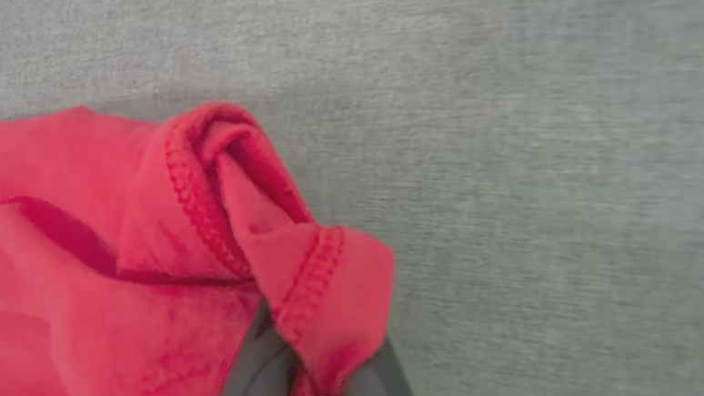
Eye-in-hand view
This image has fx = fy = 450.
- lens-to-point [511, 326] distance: 5.4 inches
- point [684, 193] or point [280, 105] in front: Point [684, 193]
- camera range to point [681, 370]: 5.0 inches
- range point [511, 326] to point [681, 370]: 1.7 inches
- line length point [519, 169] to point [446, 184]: 0.8 inches
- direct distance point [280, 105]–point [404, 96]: 1.7 inches
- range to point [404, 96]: 5.8 inches
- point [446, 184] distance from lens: 5.6 inches
